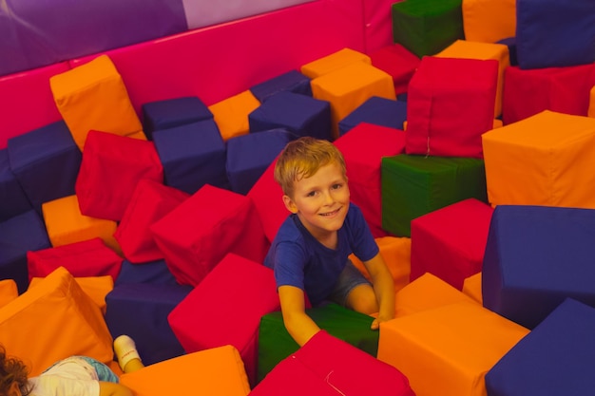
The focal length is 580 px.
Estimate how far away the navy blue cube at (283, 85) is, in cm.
306.2
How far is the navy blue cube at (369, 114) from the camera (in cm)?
267.0
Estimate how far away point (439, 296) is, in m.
1.658
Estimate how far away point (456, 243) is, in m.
1.887
